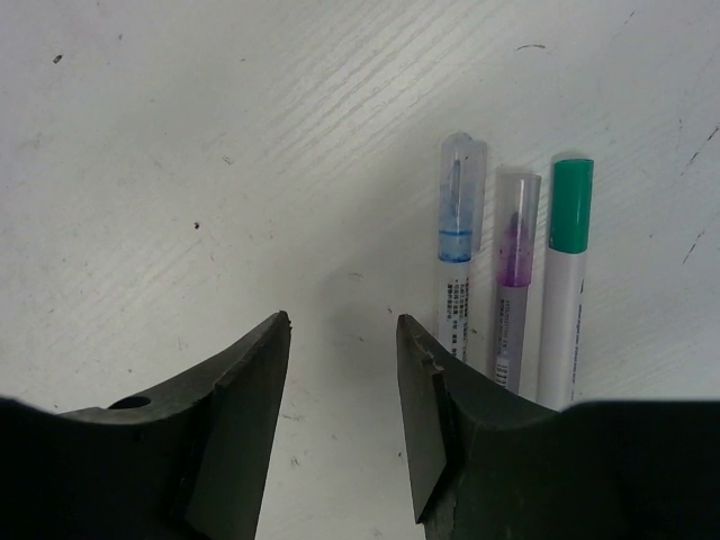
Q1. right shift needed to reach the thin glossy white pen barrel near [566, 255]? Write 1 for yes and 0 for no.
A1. 1

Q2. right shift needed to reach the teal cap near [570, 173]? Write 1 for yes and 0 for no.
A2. 1

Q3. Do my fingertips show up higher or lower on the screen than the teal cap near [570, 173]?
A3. lower

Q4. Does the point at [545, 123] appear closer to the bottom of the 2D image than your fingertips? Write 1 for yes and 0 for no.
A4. 0

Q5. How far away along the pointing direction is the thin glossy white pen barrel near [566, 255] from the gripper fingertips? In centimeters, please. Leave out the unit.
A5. 2.0

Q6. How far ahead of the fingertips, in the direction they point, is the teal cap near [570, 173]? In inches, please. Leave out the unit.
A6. 1.4

